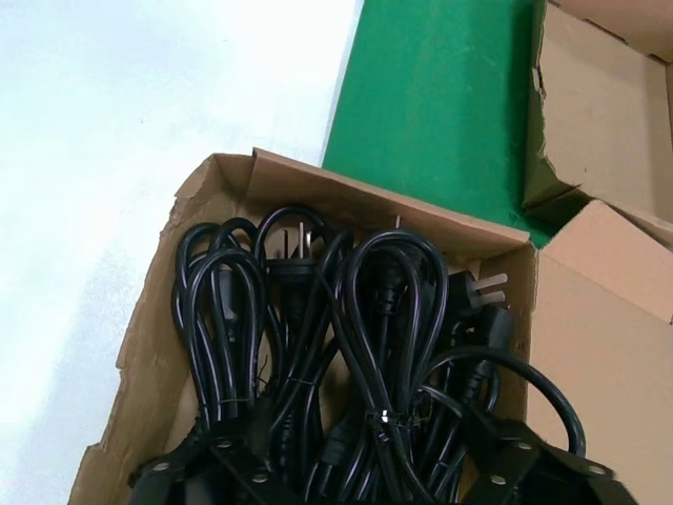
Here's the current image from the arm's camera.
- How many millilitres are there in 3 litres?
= There are 3000 millilitres in 3 litres.
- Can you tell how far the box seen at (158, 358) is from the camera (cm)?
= 20.8
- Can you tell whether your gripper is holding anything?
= My gripper's black fingers are down by the black cables at the bottom of the view, but I can't tell for sure whether they are gripping one.
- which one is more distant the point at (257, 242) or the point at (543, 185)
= point at (543, 185)
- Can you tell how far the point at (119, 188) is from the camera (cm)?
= 24.7
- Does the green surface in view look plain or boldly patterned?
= The green surface looks plain, with no bold pattern on it.
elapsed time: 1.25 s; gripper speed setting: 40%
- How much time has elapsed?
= The elapsed time is 1.25 s.
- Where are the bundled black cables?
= The bundled black cables are inside an open cardboard box.
